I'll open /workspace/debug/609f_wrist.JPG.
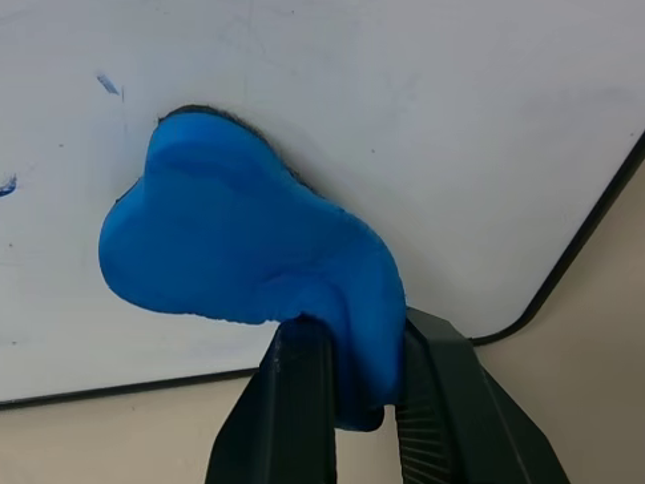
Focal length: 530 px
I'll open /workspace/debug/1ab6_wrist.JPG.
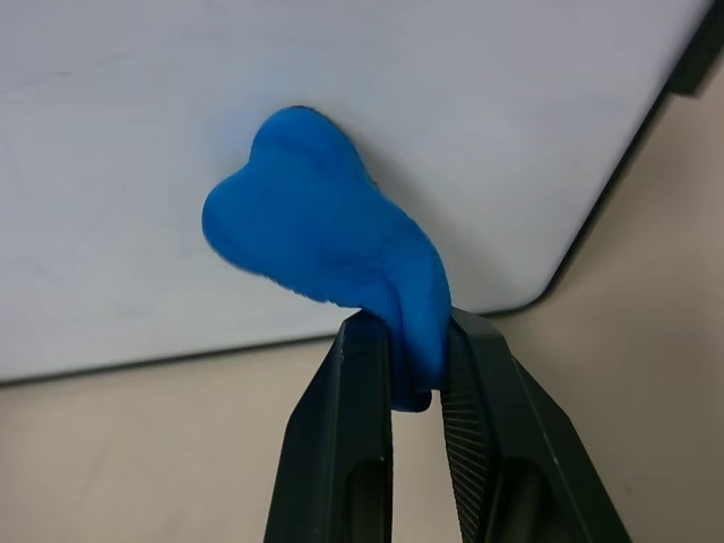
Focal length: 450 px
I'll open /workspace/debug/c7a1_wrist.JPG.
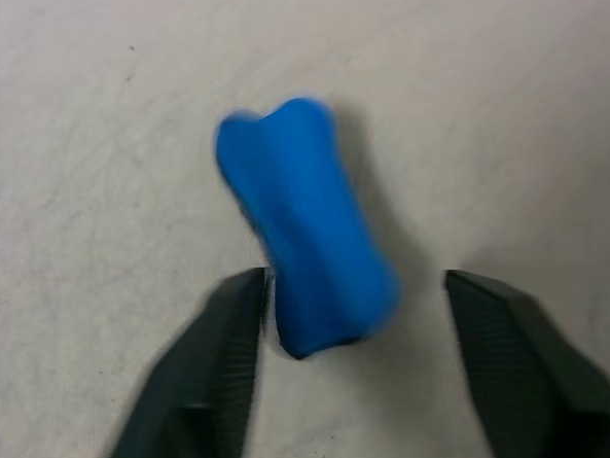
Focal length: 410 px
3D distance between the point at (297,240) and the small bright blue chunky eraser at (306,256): 0.2 inches
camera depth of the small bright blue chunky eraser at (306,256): 4.1 inches
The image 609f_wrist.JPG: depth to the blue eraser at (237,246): 3.3 inches
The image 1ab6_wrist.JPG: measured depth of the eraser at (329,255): 3.5 inches
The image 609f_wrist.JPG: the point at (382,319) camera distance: 3.3 inches
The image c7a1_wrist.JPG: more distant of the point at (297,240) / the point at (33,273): The point at (33,273)
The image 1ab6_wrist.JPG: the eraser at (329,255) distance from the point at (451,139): 1.5 inches
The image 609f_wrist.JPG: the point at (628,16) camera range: 3.2 inches
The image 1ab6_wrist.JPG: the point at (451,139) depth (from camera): 3.8 inches
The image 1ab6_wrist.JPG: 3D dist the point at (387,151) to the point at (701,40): 2.6 inches
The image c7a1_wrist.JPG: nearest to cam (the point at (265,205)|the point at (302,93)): The point at (265,205)
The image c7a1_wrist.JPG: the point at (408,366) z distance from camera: 4.1 inches
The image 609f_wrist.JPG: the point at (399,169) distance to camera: 3.8 inches
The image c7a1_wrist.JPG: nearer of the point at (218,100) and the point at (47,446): The point at (47,446)
